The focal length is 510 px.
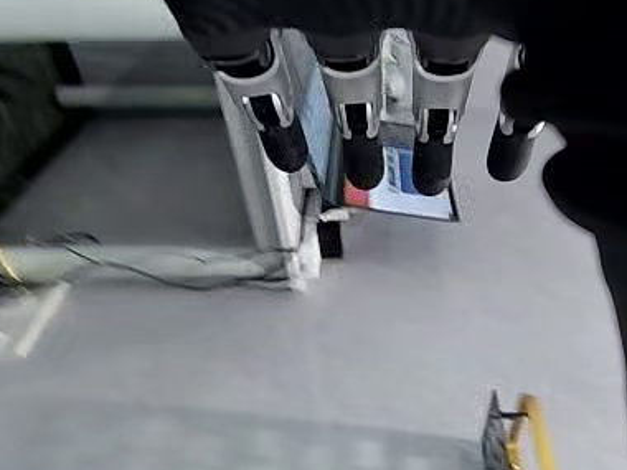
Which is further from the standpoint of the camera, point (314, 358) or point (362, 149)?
point (314, 358)

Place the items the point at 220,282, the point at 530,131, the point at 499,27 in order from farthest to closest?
the point at 220,282 → the point at 530,131 → the point at 499,27

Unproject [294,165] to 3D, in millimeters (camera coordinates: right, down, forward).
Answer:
(-6, -23, 179)

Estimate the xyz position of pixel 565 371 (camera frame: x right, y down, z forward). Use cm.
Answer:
(38.9, 21.4, 73.8)

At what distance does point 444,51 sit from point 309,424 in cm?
64.5

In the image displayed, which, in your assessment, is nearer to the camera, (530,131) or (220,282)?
(530,131)

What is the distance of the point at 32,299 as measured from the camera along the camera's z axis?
2.945 feet

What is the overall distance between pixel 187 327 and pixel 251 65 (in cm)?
75.0

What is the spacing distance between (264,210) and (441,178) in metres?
0.676

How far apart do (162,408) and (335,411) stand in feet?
0.752

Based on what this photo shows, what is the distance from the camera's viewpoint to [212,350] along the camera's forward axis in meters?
0.799

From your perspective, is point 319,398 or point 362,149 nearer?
point 362,149

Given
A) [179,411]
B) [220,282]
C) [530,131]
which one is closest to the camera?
[530,131]

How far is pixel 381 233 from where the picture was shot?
3.206ft

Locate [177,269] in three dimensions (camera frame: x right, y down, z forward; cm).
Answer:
(-22.3, 6.1, 92.1)

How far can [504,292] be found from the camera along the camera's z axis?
862 millimetres

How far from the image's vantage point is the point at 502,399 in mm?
705

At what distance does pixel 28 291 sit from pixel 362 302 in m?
0.527

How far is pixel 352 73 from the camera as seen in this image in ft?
0.482

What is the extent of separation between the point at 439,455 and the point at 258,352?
307mm

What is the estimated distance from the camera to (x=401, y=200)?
0.819m

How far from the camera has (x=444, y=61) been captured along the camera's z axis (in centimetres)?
13.1

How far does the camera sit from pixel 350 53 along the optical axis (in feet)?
0.438
